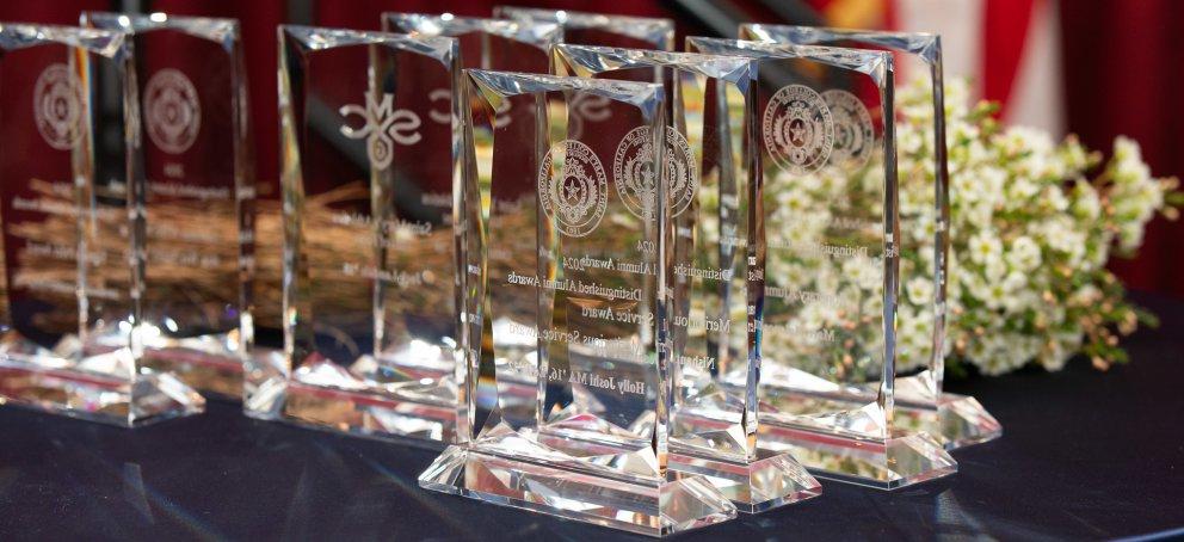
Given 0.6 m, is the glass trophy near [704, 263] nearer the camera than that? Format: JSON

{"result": false}

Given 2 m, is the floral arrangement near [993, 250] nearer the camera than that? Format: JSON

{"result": true}

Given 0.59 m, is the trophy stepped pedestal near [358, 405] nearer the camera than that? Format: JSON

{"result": false}

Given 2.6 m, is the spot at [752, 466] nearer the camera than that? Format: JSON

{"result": true}

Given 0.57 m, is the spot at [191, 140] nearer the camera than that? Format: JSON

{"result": false}

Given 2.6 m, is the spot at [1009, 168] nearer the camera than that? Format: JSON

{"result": true}

